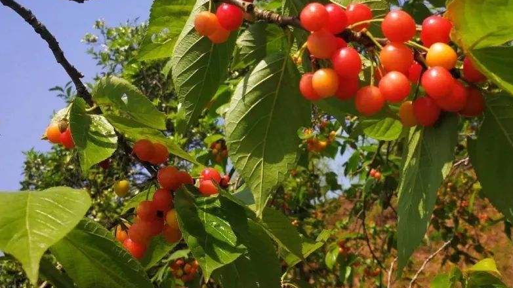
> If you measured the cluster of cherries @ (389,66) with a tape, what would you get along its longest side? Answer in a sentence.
My estimate is 7.5 centimeters.
